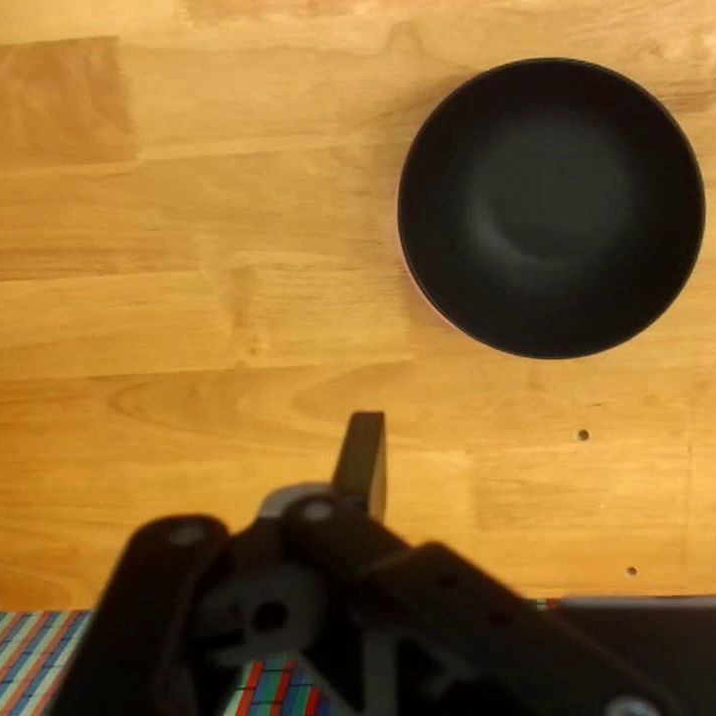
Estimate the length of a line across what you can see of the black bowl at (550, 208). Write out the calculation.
Physical size: about 17.1 cm
Edge pixels: (551, 59), (551, 359)
Apparent size = 359 - 59 = 300 px
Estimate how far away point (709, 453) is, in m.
0.553
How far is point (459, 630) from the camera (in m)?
0.082
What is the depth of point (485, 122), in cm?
44.1
